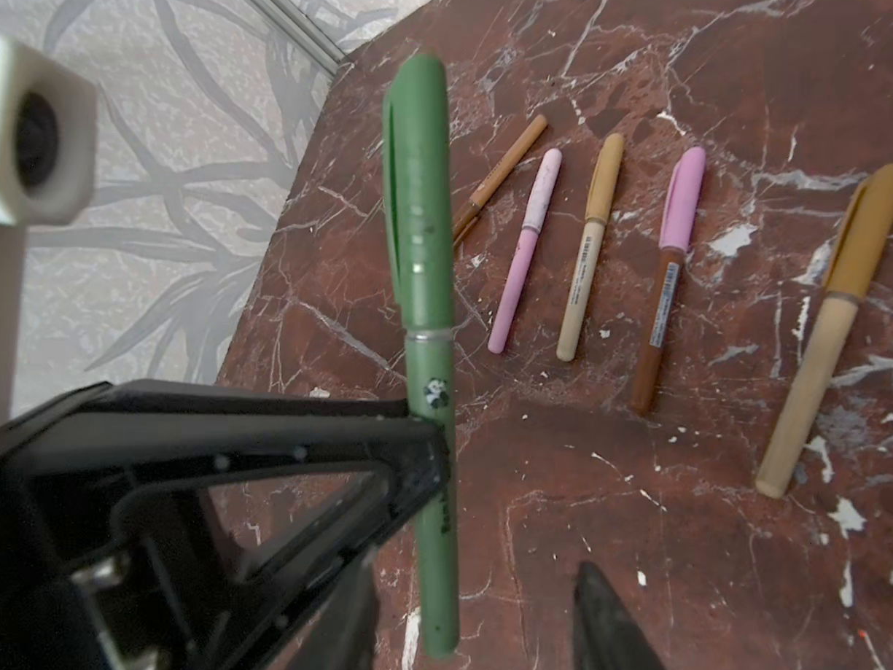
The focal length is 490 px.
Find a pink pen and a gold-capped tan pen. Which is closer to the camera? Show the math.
Pink pen: pixel (540, 194), depth ≈ 33.6 cm
Gold-capped tan pen: pixel (871, 215), depth ≈ 20.5 cm
Compare the depths: 20.5 < 33.6
Closer: gold-capped tan pen
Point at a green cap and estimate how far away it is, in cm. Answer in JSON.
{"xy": [414, 103], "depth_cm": 10.7}
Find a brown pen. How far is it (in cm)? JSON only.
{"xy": [496, 176], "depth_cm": 37.9}
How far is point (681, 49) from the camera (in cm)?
32.1
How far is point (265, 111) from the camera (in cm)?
70.6
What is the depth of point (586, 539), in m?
0.239
